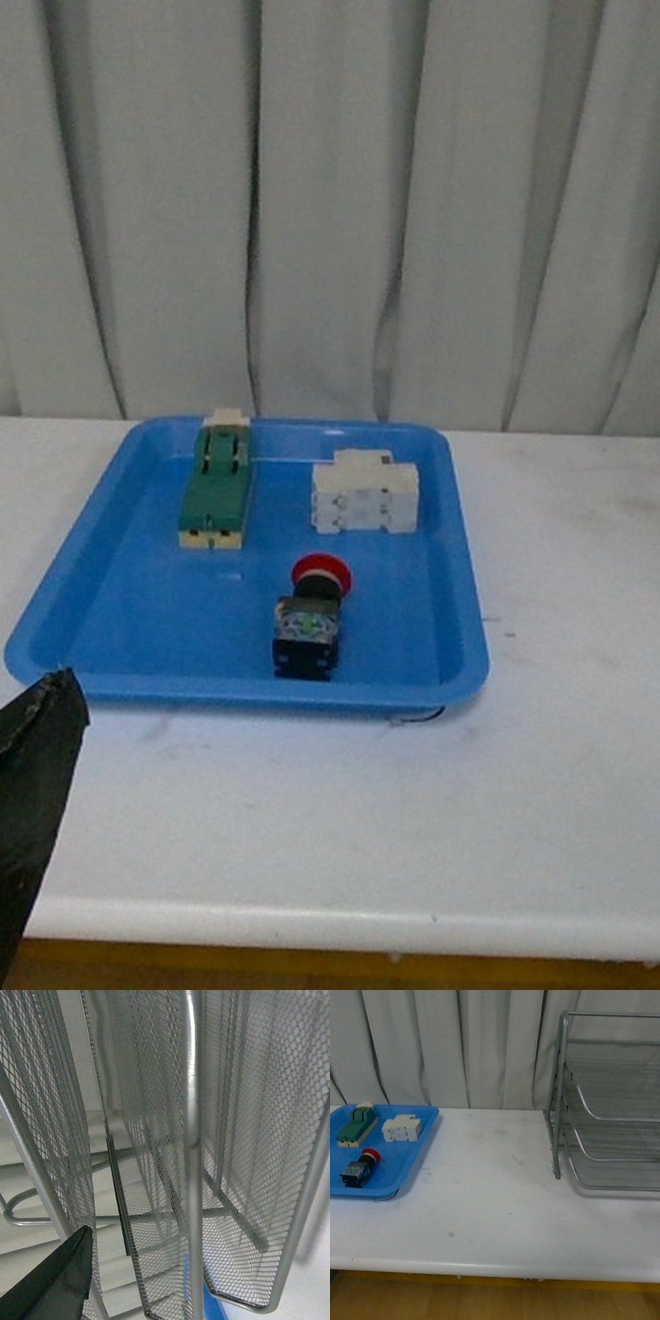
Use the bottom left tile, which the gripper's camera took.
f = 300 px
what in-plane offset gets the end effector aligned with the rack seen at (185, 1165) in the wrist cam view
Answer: left by 0.5 centimetres, up by 1.6 centimetres
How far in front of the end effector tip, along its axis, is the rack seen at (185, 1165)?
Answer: 1.3 centimetres
